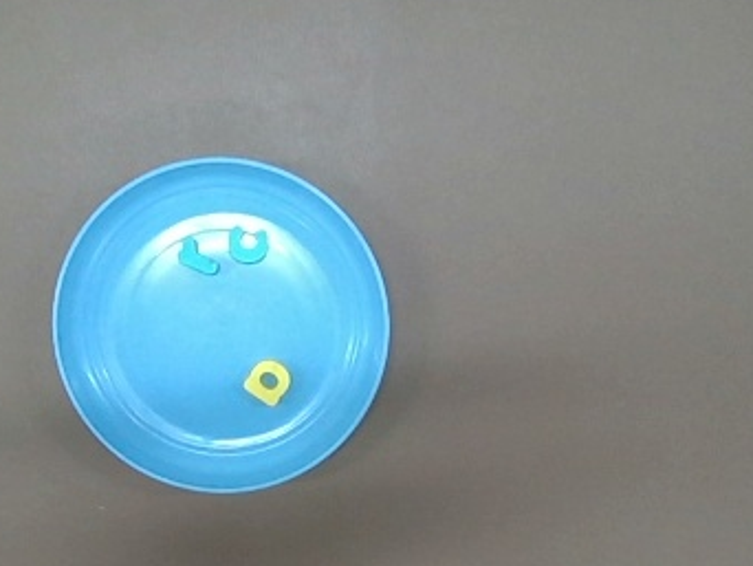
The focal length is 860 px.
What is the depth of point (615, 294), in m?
0.526
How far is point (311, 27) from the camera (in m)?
0.491
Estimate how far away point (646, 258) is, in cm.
52.2
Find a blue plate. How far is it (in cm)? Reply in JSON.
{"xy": [223, 324], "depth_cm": 51.4}
